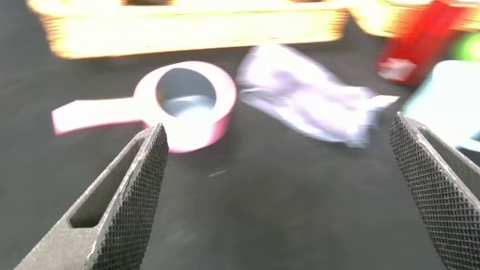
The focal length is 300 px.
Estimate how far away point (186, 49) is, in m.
0.420
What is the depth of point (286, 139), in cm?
36.0
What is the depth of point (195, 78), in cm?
36.0
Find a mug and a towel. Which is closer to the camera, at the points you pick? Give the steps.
Mug: at (465, 103), depth ≈ 32.8 cm
Towel: at (290, 87), depth ≈ 38.6 cm
Comparison: 32.8 < 38.6
Closer: mug
